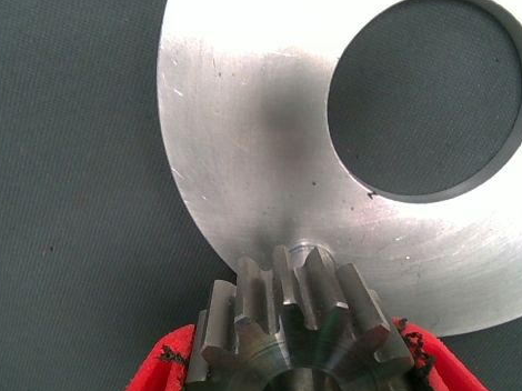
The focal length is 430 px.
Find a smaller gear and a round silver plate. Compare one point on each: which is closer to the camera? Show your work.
Smaller gear: at (300, 364), depth ~ 7.6 cm
Round silver plate: at (465, 259), depth ~ 11.9 cm
Comparison: 7.6 < 11.9
Answer: smaller gear
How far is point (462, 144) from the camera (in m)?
0.114
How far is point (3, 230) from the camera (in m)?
0.133
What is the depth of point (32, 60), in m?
0.115
